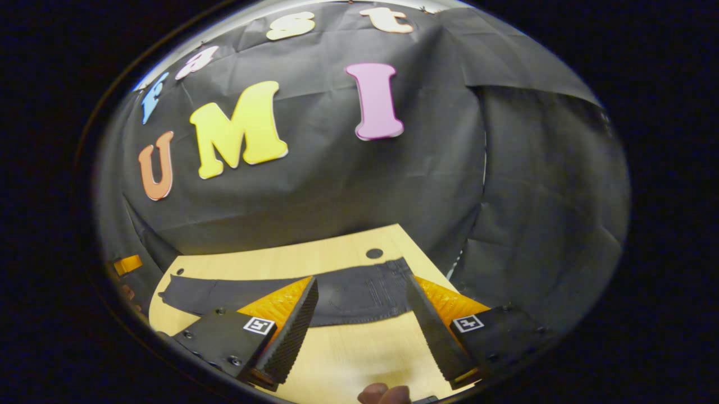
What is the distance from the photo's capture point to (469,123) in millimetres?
516

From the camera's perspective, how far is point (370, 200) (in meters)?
0.584

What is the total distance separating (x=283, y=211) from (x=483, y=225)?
81.8 cm

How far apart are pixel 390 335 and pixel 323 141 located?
22.24 inches

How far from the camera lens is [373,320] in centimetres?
29.1

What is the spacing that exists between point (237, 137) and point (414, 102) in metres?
0.576

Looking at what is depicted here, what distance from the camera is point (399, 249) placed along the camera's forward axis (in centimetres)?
50.2

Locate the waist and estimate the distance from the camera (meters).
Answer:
[387,283], 0.387 meters

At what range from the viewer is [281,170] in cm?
48.4

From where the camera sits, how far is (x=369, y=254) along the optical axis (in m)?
0.502

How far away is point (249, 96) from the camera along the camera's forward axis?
0.372m

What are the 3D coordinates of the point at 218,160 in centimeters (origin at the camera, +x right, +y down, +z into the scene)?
(-45.3, -16.8, 42.1)

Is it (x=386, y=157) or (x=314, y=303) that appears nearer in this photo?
(x=314, y=303)

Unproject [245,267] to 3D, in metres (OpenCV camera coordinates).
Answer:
(-0.379, 0.228, 0.471)

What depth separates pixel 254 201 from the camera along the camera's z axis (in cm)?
49.7

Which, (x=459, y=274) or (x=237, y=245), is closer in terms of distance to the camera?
(x=237, y=245)

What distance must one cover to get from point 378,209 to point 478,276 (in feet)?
2.315

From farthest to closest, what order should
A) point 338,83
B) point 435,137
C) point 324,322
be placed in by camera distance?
point 435,137 > point 338,83 > point 324,322
